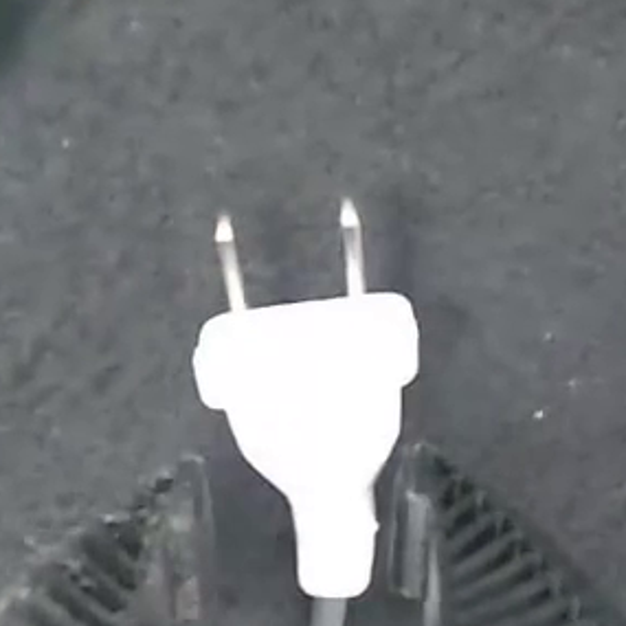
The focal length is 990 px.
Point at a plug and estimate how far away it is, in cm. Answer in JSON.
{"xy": [306, 378], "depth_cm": 10.7}
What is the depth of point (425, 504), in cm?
11.3
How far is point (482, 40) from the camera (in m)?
0.11
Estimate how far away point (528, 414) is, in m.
0.12
